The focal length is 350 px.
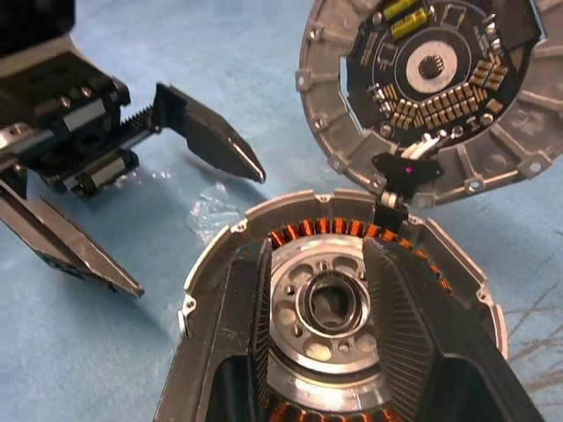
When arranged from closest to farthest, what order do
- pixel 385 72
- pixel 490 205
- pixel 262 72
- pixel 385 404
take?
pixel 385 404 → pixel 385 72 → pixel 490 205 → pixel 262 72

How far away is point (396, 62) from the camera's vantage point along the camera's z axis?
0.377ft

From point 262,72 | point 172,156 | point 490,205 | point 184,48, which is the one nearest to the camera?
point 490,205

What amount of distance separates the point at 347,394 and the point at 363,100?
96mm

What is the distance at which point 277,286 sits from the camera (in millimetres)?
116

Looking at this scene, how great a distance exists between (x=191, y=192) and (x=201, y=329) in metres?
0.135

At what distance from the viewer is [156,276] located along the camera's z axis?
0.513 feet

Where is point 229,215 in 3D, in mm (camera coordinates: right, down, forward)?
(-24, 2, 177)

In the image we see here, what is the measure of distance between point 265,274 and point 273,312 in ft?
0.115

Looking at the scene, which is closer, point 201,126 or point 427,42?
point 427,42

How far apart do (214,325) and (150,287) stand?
100 mm

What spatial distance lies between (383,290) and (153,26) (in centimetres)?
41.0

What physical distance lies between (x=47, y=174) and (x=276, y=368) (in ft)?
0.447

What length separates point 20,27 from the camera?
0.139 m

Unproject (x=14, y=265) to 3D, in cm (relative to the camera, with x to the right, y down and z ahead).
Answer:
(-12.9, 2.6, 16.9)

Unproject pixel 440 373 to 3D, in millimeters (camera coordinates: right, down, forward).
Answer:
(28, 28, 59)

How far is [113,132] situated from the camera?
0.582 feet

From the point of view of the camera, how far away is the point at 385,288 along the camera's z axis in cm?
8.1

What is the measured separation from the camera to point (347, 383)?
0.321 ft

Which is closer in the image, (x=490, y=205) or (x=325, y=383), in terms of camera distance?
(x=325, y=383)

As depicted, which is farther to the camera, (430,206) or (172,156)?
(172,156)

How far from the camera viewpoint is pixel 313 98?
0.423 ft

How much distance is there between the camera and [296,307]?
0.366 ft
